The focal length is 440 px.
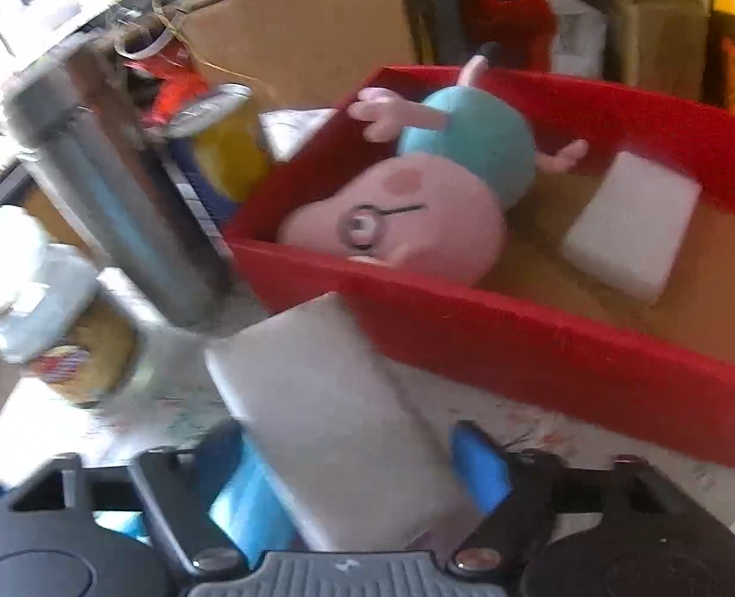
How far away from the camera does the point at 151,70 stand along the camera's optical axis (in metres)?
0.738

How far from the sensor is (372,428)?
122mm

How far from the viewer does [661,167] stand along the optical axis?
223mm

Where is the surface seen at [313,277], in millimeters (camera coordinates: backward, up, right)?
(-189, 9, -23)

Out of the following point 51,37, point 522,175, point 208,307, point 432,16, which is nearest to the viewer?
point 522,175

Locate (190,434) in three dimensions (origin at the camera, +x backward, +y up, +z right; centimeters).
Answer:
(-21.9, -7.3, -9.5)

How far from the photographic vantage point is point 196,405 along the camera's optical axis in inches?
9.06

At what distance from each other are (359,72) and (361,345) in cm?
57.0

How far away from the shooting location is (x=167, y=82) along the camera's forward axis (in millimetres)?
737

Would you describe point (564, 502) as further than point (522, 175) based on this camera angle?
No

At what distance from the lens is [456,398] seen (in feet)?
0.649

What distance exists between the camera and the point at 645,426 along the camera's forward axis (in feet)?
0.491

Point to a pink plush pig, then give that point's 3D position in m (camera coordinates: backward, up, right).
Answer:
(403, 225), at (-0.185, 0.031, 0.015)

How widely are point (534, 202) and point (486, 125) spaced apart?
0.069 metres

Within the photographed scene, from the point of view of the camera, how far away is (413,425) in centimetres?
12.3

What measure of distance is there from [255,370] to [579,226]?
0.179 meters

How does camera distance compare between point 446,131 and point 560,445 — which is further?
point 446,131

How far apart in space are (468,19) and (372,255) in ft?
1.565
